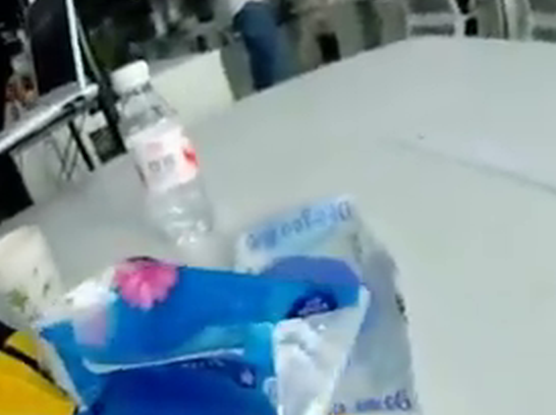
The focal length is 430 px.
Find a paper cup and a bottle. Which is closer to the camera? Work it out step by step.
Paper cup: at (19, 269), depth ~ 32.3 cm
Bottle: at (159, 147), depth ~ 35.9 cm
Depths: 32.3 < 35.9
Answer: paper cup
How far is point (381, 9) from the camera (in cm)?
307.9
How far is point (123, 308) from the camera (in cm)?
18.6
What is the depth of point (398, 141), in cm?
48.3
